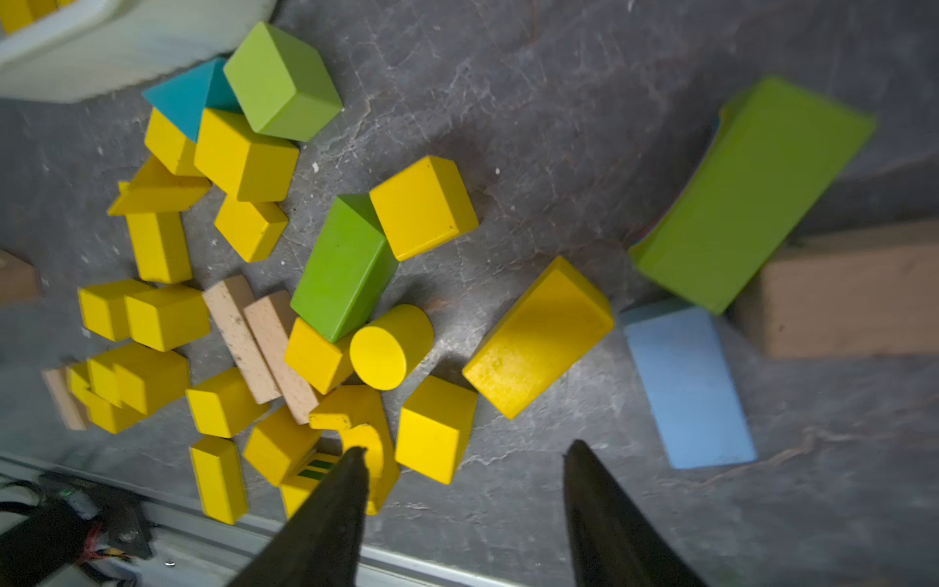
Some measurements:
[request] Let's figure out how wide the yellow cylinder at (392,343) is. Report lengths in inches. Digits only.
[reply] 1.1
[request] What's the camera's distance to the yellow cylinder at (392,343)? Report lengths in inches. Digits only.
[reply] 5.8
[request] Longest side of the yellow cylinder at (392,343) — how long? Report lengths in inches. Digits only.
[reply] 1.6
